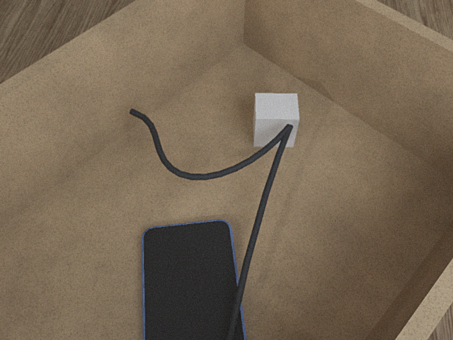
Prompt: Distance of the spot at pixel [434, 331] from the lens?
(1) 8 inches
(2) 13 inches
(3) 20 inches
(4) 5 inches
Response: 2

Prompt: What's the range from the camera to the spot at pixel [46, 177]?
(1) 5 inches
(2) 8 inches
(3) 26 inches
(4) 15 inches
Response: 4

Prompt: how far between the spot at pixel [160, 213] and the block at pixel [274, 117]
(1) 3 inches
(2) 9 inches
(3) 5 inches
(4) 14 inches
Response: 3

Prompt: What's the camera's distance to the block at pixel [274, 117]?
(1) 7 inches
(2) 15 inches
Response: 2

Prompt: Give me the depth of the spot at pixel [274, 191].
(1) 7 inches
(2) 15 inches
Response: 2

Prompt: Find the distance between the spot at pixel [402, 134] and the camera.
(1) 31 inches
(2) 22 inches
(3) 16 inches
Response: 3

